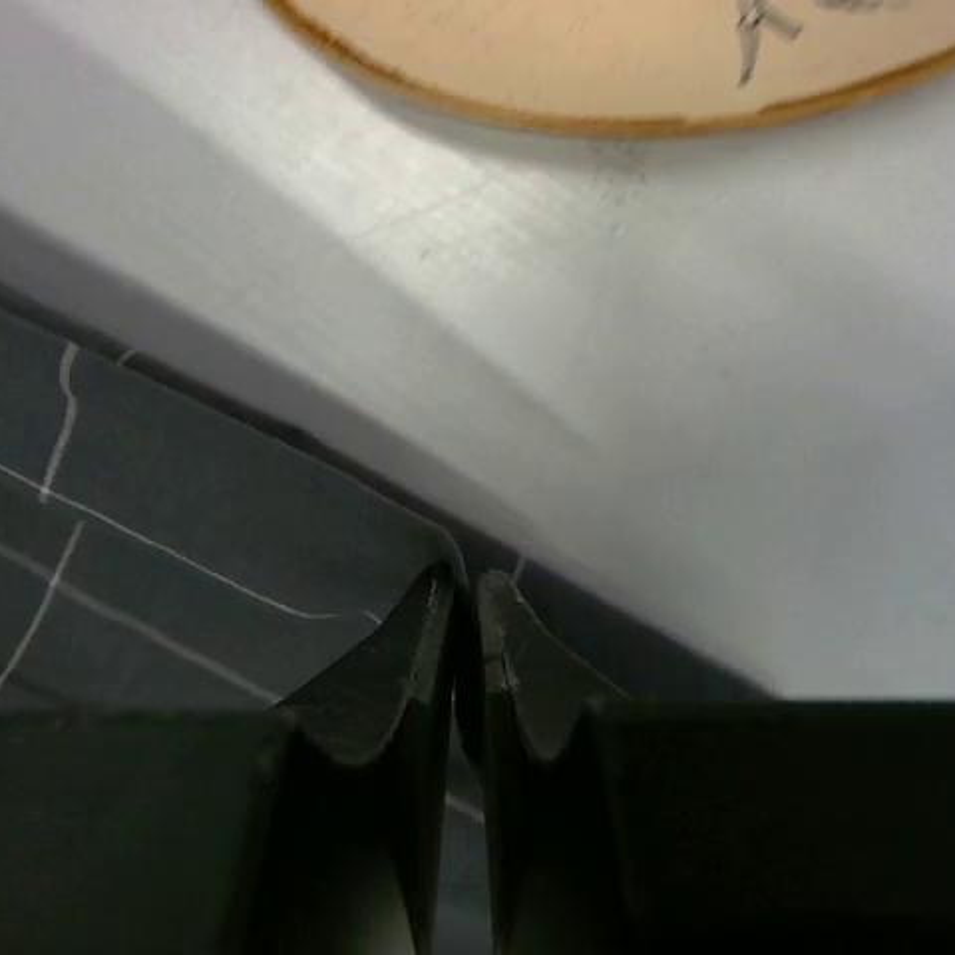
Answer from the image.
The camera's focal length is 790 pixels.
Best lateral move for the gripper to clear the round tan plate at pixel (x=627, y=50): left.
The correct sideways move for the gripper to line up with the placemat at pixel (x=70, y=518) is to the left.
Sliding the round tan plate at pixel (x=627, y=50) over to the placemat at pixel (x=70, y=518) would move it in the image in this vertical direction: down.
